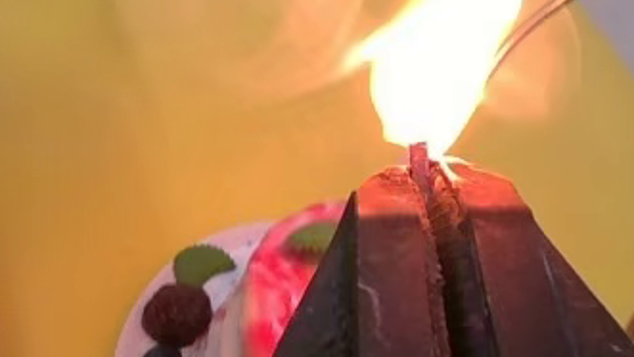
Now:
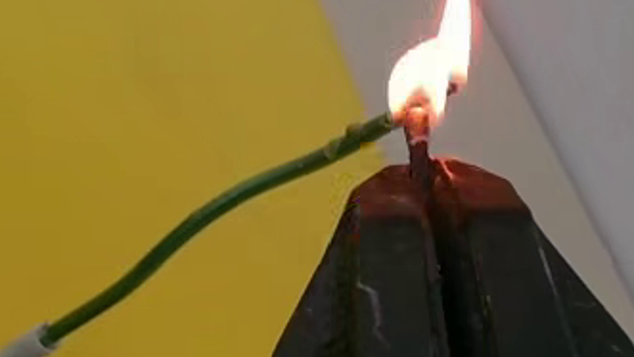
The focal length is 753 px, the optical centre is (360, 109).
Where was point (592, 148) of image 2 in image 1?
out of view
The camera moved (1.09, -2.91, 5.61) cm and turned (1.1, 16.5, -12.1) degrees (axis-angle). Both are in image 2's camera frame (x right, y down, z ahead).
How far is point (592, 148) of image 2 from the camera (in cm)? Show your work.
Same point in image 1: out of view, so can't triangulate
Depth by eye ~ 65.5 cm
